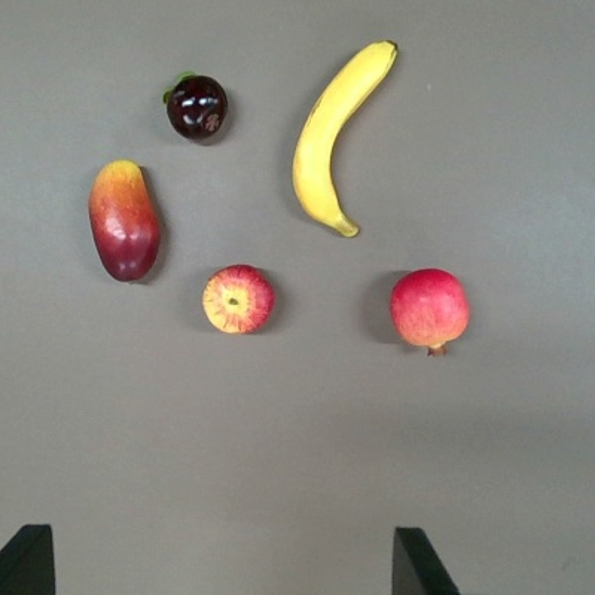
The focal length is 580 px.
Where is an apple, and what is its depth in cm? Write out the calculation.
Pixel: (238, 301)
Opposite edges: (203, 299), (274, 299)
Span in pixels = 274 − 203 = 71 px
Physical span ≈ 7.0 cm
Depth = focal length × physical span ÷ span in pixels = 580 × 7.0 ÷ 71 = 57.2 cm
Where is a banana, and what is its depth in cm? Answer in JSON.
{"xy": [332, 137], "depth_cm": 56.9}
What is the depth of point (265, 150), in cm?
60.4
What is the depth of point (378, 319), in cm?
61.9
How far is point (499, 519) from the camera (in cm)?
63.8
